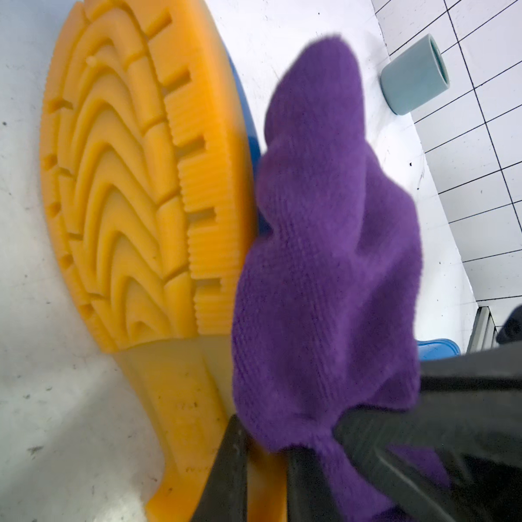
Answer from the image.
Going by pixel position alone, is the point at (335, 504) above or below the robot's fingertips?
below

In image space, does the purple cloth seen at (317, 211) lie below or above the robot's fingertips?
above

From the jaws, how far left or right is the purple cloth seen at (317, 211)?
0.013 m to the right

